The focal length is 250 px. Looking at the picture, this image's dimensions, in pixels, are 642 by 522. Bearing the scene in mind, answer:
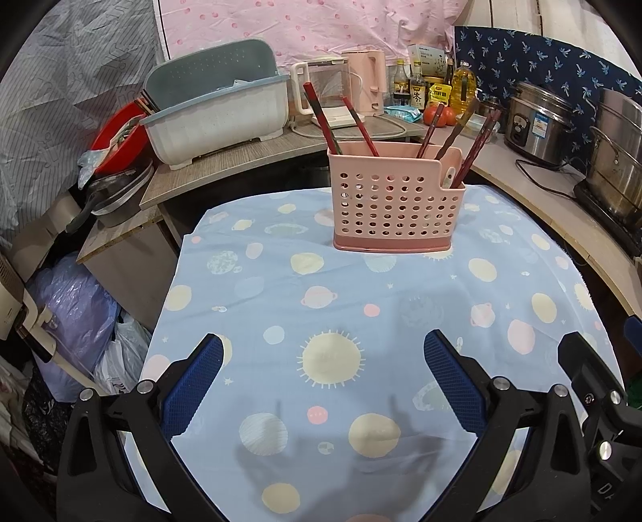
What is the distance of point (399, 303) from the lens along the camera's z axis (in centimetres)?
28.8

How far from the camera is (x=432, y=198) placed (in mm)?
293

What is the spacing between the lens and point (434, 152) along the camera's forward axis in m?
0.30

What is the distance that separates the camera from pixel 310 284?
32.1 centimetres

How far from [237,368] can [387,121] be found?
77.6 centimetres

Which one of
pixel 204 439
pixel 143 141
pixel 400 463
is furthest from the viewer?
pixel 143 141

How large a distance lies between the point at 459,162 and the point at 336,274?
23.9cm

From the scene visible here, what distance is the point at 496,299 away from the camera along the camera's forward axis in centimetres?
27.0

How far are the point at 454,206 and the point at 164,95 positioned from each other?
83.4cm

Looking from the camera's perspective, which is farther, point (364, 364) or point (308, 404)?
point (364, 364)

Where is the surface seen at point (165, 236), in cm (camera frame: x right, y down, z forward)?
(-43.3, -6.7, 58.6)

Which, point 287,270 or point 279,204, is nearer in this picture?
point 287,270

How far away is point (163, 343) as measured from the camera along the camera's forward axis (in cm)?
26.3

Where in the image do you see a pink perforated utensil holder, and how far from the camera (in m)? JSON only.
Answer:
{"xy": [395, 201], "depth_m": 0.298}

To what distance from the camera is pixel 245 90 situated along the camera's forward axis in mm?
472

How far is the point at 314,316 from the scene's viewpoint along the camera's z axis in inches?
11.27

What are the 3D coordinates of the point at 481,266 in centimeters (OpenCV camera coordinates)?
(24.0, 0.8, 31.5)

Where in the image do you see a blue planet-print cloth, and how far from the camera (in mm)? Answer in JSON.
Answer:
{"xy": [329, 305], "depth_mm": 296}

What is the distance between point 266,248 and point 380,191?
193 mm

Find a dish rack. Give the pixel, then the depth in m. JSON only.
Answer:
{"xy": [219, 113], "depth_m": 0.487}
